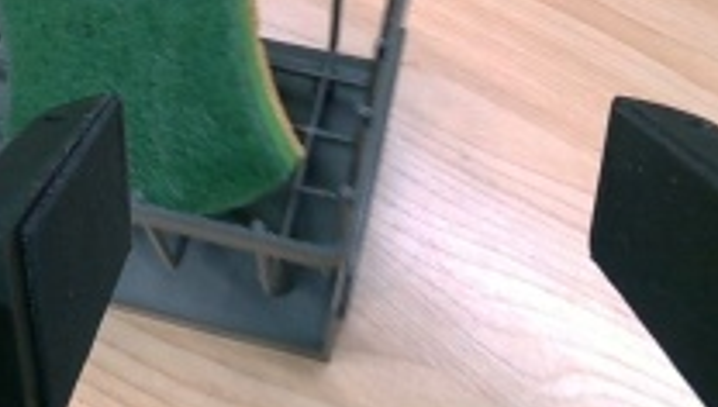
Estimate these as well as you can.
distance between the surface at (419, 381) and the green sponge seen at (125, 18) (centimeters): 15
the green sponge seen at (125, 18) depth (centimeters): 17
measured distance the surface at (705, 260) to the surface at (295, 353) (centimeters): 18
